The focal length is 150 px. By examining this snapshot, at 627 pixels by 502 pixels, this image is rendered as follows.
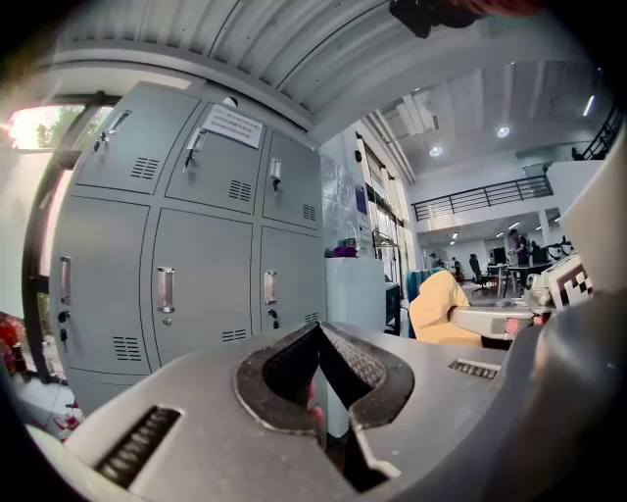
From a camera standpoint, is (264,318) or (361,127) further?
(361,127)

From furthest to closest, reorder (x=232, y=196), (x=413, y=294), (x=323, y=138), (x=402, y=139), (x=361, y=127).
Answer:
(x=402, y=139)
(x=361, y=127)
(x=323, y=138)
(x=413, y=294)
(x=232, y=196)

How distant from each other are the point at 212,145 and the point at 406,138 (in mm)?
5900

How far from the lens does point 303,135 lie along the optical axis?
1290 millimetres

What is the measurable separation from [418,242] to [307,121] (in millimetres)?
5735

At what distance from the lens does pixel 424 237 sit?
5.019m

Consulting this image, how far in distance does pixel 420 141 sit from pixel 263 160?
6108mm

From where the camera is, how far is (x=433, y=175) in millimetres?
4723

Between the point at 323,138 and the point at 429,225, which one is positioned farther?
the point at 429,225

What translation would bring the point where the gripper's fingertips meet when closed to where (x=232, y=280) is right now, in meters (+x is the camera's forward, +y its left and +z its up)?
(0.263, 0.233, -0.029)

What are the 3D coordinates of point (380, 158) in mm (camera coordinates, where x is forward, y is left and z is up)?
(4291, -2238, 3139)

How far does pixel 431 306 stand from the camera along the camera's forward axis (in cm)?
15.4

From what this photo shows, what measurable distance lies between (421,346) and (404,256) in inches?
199.95

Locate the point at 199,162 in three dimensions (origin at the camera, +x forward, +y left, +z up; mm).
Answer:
(325, 332, 256)

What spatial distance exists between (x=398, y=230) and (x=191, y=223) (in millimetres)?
4901

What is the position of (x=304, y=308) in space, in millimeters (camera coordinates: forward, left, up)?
(531, 39, -215)

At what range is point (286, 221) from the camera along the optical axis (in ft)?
1.725

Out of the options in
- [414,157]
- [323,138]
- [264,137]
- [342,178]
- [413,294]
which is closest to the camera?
[264,137]

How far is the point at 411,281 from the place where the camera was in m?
1.297

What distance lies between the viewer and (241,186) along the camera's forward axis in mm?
417

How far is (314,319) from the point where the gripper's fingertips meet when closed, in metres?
0.502

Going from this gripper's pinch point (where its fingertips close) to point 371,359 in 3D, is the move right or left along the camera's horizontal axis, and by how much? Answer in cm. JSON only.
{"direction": "right", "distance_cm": 2.0}

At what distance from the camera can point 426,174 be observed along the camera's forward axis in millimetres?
4934

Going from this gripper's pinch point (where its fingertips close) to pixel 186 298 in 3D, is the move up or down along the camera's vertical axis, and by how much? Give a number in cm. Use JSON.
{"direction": "down", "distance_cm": 6.2}

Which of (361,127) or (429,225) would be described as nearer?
(361,127)

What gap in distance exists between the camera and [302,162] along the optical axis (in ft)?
2.033

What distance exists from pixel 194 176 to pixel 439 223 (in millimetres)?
6710
